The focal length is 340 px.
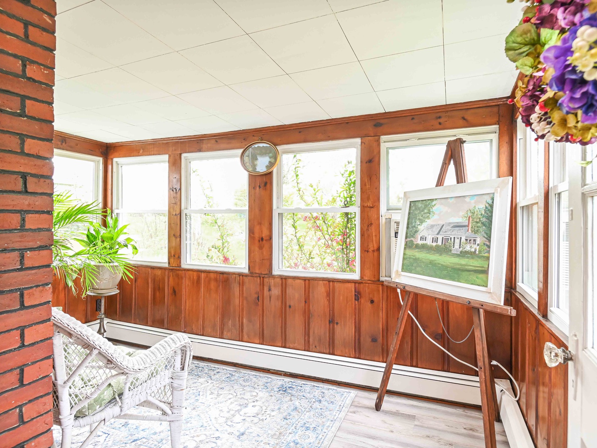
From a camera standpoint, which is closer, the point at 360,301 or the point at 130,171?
the point at 360,301

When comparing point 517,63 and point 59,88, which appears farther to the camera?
point 59,88

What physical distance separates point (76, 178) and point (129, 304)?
5.10 ft

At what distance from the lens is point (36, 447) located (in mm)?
1346

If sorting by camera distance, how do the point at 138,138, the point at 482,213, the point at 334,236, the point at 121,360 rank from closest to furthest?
the point at 121,360, the point at 482,213, the point at 334,236, the point at 138,138

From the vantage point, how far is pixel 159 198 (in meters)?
4.06

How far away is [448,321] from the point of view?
107 inches

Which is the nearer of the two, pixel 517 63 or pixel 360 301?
pixel 517 63

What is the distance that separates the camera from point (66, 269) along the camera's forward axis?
2.71 meters

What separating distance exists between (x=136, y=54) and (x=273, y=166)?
1544 millimetres

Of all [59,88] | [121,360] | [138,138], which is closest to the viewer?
[121,360]

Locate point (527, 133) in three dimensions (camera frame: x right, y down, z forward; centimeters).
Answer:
(154, -61, 225)

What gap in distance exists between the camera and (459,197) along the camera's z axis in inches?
85.2

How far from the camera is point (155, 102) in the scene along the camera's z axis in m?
2.72

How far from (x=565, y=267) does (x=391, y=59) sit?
139 cm

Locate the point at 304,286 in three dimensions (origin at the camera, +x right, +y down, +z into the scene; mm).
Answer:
(65, 588, 3226)

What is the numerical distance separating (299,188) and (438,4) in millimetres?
2069

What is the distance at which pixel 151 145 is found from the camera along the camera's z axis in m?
3.98

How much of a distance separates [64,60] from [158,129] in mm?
1456

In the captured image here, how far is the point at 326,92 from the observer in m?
2.45

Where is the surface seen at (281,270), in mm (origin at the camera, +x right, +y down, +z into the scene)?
(-160, 457, 3360)

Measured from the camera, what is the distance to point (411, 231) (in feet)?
8.10

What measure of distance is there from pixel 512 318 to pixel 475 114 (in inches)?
62.9
